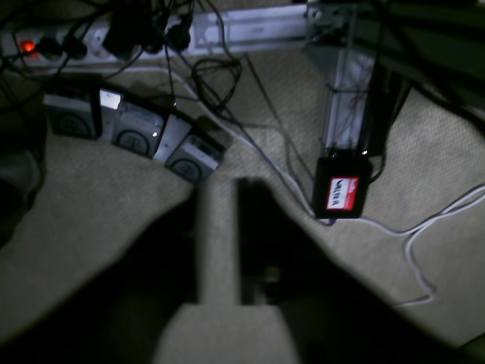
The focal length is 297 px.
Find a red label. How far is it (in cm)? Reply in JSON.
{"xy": [343, 187], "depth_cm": 58.5}
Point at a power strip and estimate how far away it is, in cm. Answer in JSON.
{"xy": [90, 44], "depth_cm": 45.3}
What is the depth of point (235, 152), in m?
0.647
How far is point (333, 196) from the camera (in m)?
0.593
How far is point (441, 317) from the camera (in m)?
0.942
